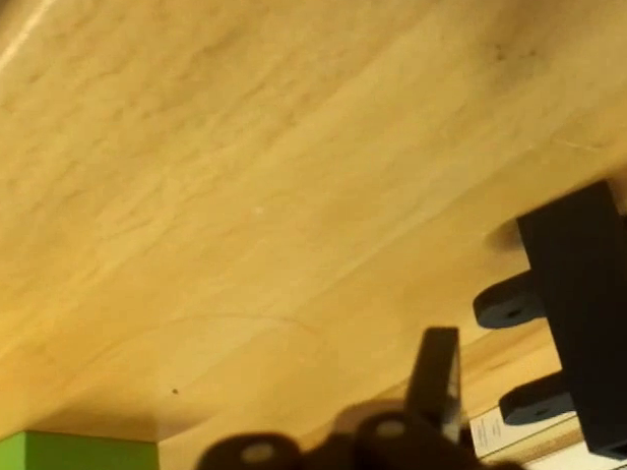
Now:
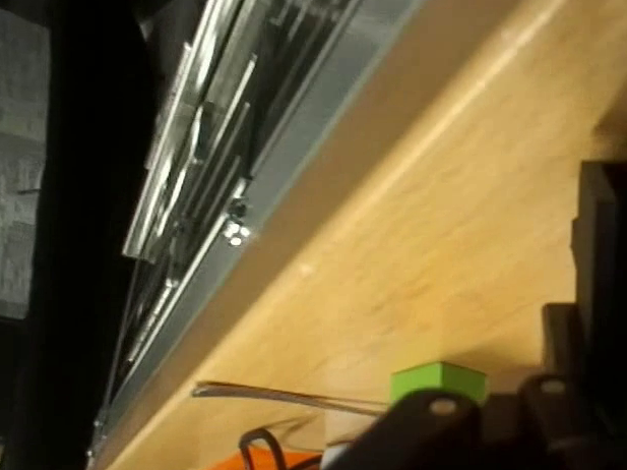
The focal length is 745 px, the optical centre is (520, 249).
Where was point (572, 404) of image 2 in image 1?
on the gripper
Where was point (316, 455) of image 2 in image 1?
out of view
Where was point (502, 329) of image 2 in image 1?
[90, 380]
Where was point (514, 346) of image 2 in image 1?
[109, 398]
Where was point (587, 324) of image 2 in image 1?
moved
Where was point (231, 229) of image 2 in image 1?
out of view
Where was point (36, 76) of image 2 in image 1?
out of view
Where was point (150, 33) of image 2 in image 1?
out of view
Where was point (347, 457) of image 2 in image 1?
on the gripper
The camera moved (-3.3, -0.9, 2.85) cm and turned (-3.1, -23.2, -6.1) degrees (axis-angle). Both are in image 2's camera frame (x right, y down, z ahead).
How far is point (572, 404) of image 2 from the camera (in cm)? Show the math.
Same point in image 1: it moves with the camera, so can't triangulate
Depth by eye ≈ 12.2 cm
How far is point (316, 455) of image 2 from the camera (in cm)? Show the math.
Same point in image 1: out of view, so can't triangulate
Depth by eye ≈ 50.9 cm
